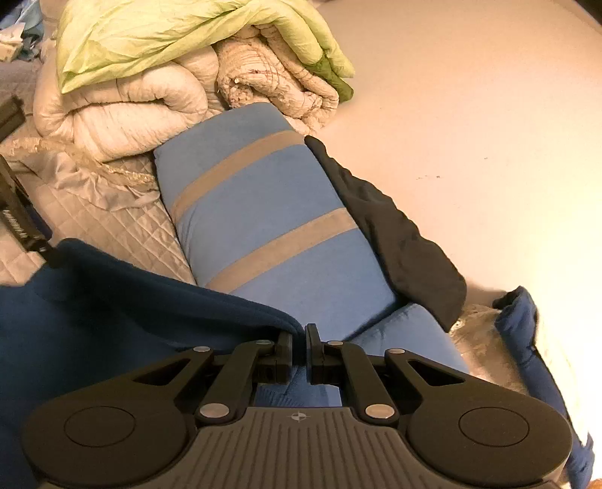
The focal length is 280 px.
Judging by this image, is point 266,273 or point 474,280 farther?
point 474,280

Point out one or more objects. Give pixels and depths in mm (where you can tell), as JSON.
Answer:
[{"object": "dark cloth", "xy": [394, 240], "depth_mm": 496}, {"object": "light green blanket", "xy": [169, 34]}, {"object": "sweatshirt", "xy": [113, 300]}, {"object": "pale wall", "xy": [469, 113], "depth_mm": 654}]

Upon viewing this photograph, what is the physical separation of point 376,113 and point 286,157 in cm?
49.8

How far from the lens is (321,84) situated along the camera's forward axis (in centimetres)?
70.6

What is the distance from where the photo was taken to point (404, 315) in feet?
1.395

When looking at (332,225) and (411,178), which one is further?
(411,178)

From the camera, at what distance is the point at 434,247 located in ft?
1.787

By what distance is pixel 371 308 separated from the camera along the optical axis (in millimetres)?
457

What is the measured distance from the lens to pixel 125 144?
1.546 feet

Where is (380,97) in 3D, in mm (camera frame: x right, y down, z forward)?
(271, -557, 801)

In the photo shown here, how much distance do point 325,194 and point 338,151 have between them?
44.6cm

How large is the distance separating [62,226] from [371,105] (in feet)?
3.011

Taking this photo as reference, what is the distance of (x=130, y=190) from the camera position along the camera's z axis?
1.660 feet

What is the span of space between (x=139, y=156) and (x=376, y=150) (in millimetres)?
676

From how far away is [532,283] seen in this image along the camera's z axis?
54.4 centimetres

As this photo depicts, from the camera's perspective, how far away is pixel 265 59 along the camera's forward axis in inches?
21.42

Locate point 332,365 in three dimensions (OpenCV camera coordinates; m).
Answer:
(0.011, 0.035, 0.091)

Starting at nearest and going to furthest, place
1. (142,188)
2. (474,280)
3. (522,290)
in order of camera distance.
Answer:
1. (522,290)
2. (142,188)
3. (474,280)
